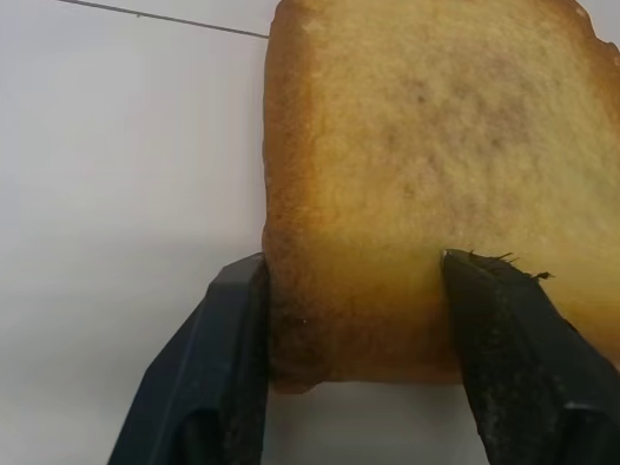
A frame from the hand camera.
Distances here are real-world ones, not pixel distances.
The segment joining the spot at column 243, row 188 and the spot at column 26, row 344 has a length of 0.057 m.
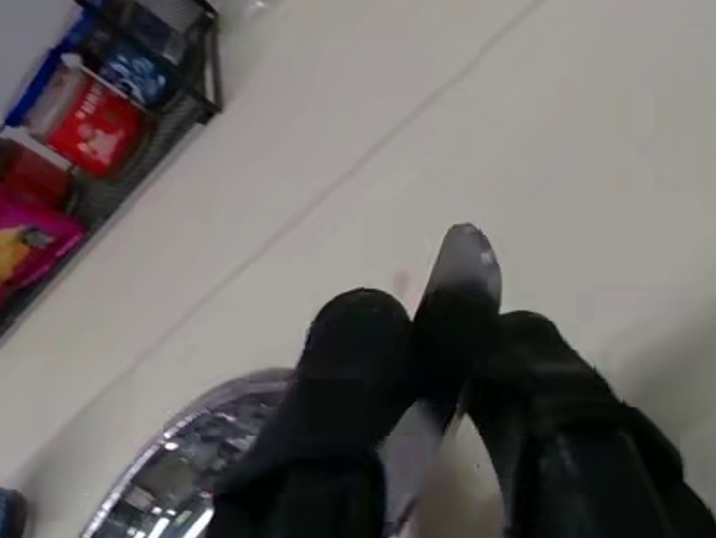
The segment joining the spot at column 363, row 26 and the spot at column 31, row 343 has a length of 0.291 m.
